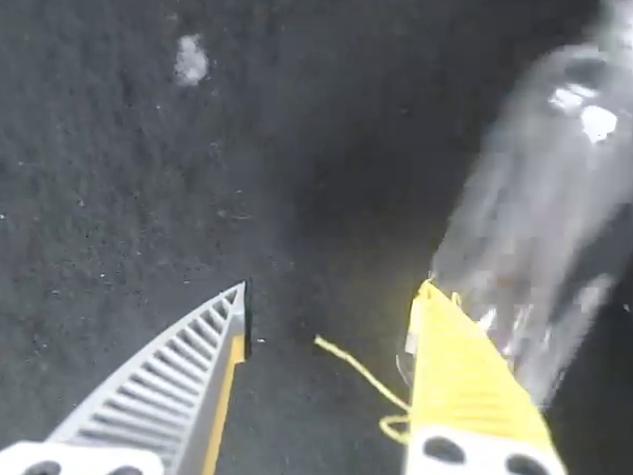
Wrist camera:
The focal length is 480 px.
the depth at pixel (x=321, y=232) (centimeters)? Answer in JSON.
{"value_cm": 14.9}
If you measured from the camera, would the bottle at pixel (x=550, y=226) or pixel (x=493, y=403) be closer? Answer in JSON.
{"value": "pixel (x=493, y=403)"}
Can you tell if pixel (x=157, y=75) is more than 6.1 cm away from the camera? Answer in JSON.
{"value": true}
What is the direct line distance between the bottle at pixel (x=550, y=226) and pixel (x=493, y=403) (centimeters)? Answer in JSON.
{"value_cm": 7.5}
